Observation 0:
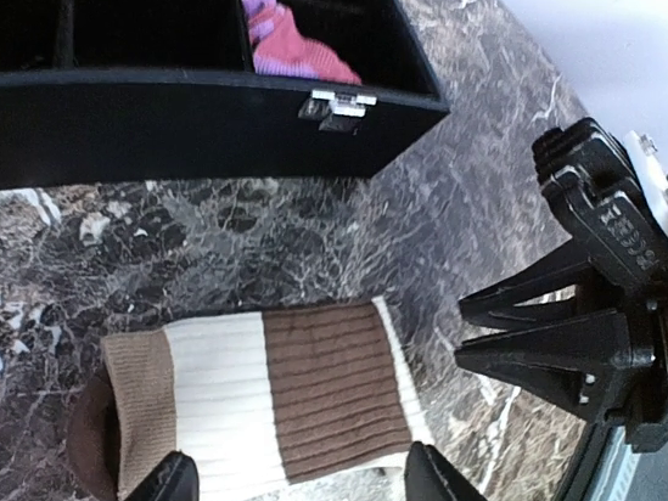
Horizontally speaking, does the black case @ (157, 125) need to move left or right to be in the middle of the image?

Right

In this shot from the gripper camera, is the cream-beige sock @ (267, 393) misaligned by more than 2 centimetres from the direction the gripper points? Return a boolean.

True

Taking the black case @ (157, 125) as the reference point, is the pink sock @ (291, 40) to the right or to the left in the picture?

Right

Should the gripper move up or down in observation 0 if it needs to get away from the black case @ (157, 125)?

Down

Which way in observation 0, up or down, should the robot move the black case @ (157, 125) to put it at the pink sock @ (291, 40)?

Up

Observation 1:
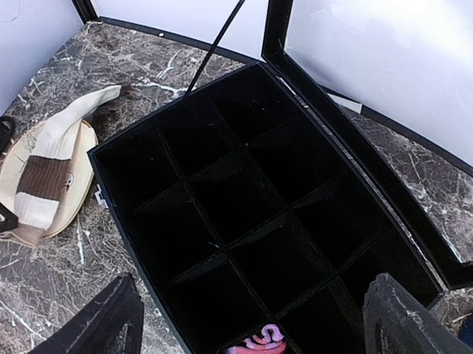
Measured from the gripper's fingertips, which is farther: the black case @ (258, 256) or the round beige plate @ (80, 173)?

The round beige plate

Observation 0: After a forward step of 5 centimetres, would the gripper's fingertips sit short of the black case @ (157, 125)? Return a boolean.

True

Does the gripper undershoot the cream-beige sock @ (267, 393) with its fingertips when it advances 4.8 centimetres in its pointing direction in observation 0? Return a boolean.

True

